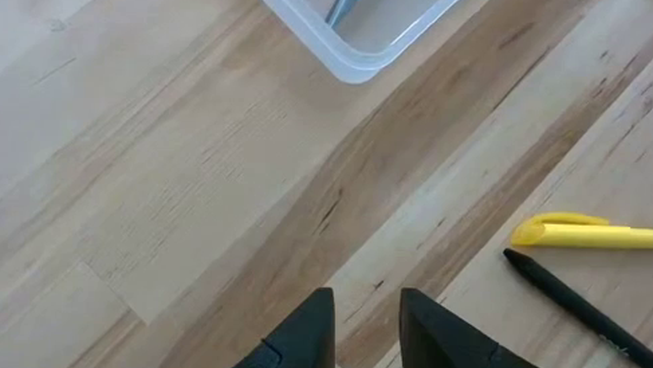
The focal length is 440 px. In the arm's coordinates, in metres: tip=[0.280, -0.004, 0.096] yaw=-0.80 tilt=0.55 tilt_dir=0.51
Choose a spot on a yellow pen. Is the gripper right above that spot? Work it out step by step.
Yellow pen: at (633, 233)
Spot straight below the gripper: (322, 314)
Offset right in the image ≈ 0.158 m
Offset up in the image ≈ 0.039 m
Image right, in the arm's axes = (cos(yaw), sin(yaw)) = (cos(-0.80), sin(-0.80)) = (0.697, -0.717)
Image up, in the arm's axes = (-sin(yaw), cos(yaw)) = (0.717, 0.697)
Move = offset right × image right + offset up × image up = 0.158 × (0.697, -0.717) + 0.039 × (0.717, 0.697) = (0.138, -0.086) m
Target = tip + move = (0.280, -0.004) + (0.138, -0.086) = (0.418, -0.090) m
Distance to move = √(0.138² + (-0.086)²) = 0.163 m
Lined up (within 0.02 m)? 0.163 ≥ 0.02, so no
